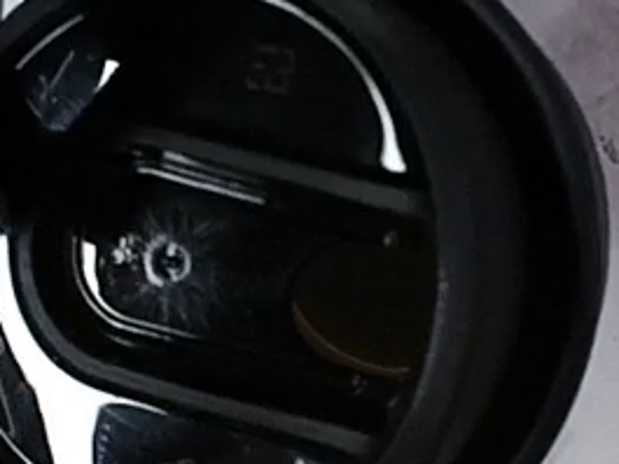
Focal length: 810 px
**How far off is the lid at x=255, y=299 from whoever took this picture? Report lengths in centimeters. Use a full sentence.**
In this image, the depth of the lid at x=255, y=299 is roughly 8.2 centimeters.

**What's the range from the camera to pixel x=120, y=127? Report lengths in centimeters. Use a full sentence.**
From the lens, pixel x=120, y=127 is about 8.6 centimeters away.

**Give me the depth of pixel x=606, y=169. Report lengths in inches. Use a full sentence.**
Pixel x=606, y=169 has a depth from the camera of 7.2 inches.

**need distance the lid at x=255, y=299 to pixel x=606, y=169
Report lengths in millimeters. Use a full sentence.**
The segment joining the lid at x=255, y=299 and pixel x=606, y=169 has a length of 128 millimeters.

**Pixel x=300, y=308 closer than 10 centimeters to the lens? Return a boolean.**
true

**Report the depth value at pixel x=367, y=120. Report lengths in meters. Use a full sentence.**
The camera is separated from pixel x=367, y=120 by 0.078 meters.

